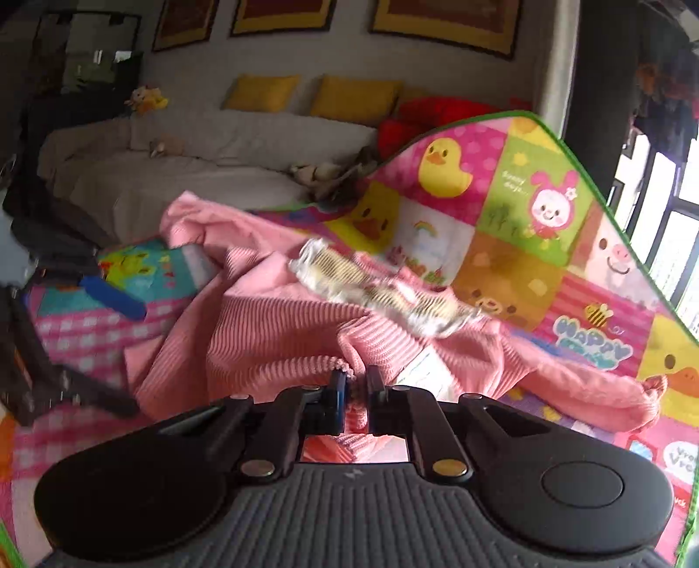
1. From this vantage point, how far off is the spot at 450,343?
about 24.3 cm
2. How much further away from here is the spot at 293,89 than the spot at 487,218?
about 87.7 cm
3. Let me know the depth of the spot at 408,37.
about 116.5 cm
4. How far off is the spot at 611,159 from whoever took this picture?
about 82.3 cm
